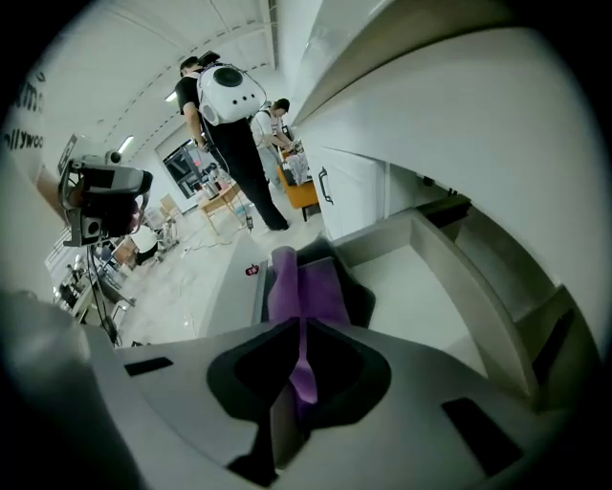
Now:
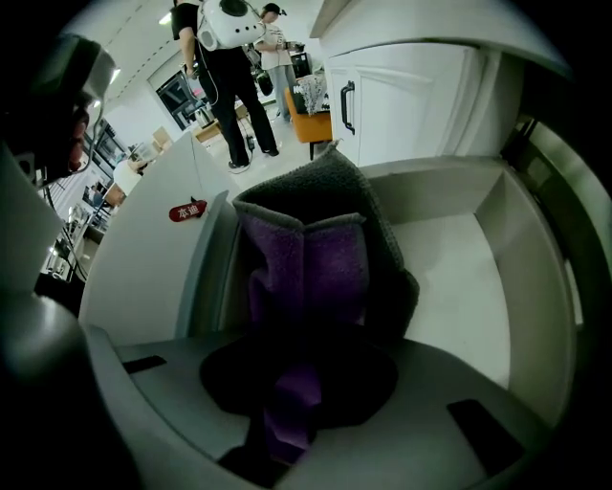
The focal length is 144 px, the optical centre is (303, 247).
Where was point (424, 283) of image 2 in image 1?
[378, 291]
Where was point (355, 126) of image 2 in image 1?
[332, 199]
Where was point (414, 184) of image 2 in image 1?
[357, 245]
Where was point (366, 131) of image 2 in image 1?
[339, 204]
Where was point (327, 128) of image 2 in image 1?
[313, 194]
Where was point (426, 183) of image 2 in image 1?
[363, 242]
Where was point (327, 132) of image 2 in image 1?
[314, 197]
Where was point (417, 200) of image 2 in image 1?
[363, 251]
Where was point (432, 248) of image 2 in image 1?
[380, 274]
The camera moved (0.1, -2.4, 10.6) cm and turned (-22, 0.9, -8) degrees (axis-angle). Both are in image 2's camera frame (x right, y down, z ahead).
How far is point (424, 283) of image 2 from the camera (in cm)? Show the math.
Match in image 1: (378, 291)
Lens distortion: too large to triangulate
Depth by eye ≈ 9.2 cm
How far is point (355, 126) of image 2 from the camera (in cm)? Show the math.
Match in image 1: (332, 199)
Lens distortion: too large to triangulate
Depth by eye ≈ 26.6 cm
